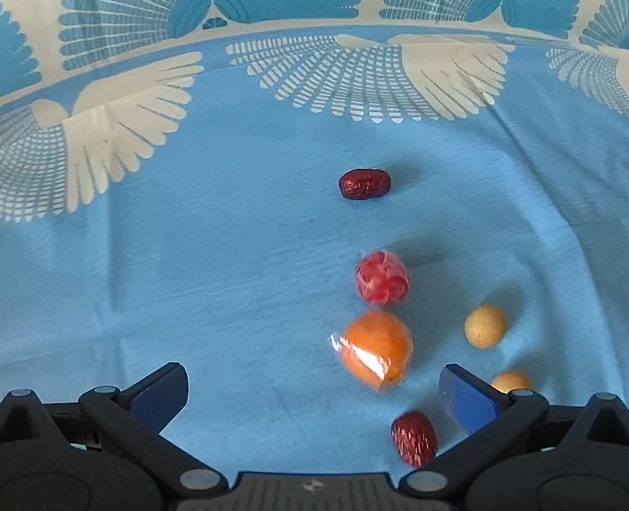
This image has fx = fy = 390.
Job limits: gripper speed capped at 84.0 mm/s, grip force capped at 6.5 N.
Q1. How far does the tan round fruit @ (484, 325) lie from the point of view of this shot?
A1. 20 cm

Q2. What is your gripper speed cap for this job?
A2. 84.0 mm/s

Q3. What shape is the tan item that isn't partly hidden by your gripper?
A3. It is round, like a small ball.

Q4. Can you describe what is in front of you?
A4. A few small items lie on a blue cloth with a pale fan-like pattern along its far edge. They include two wrinkled dark red pieces, a pinkish-red ball, an orange item in clear wrapping and two round tan items. My black gripper with blue pads is open at the near edge.

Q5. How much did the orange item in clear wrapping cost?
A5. I can't tell its price from the photo.

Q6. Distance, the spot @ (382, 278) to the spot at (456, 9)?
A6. 31 cm

